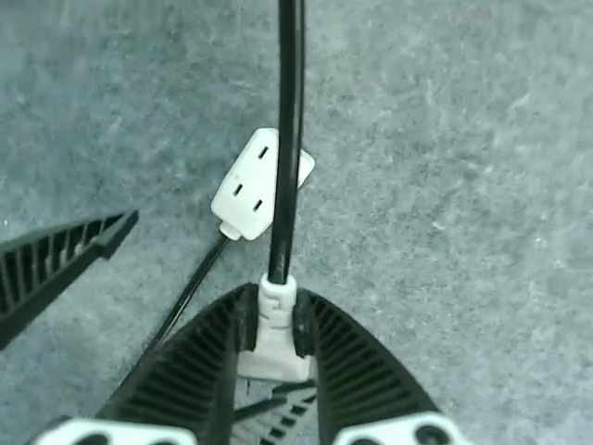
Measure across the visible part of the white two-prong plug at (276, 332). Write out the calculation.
Real size: about 3.1 cm
Edges: (272, 380), (281, 284)
Size in pixels = sqrt((281 - 272)^2 + (380 - 284)^2) = 96 px
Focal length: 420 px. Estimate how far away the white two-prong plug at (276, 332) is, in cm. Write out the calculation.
Distance from the camera = focal length * real size / size in pixels = 420 * 3.1 / 96 = 13.6 cm
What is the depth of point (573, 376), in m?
0.204
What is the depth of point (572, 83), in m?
0.191
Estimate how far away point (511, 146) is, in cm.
19.6
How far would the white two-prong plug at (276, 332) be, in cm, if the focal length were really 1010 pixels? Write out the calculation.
Distance from the camera = focal length * real size / size in pixels = 1010 * 3.1 / 96 = 32.6 cm
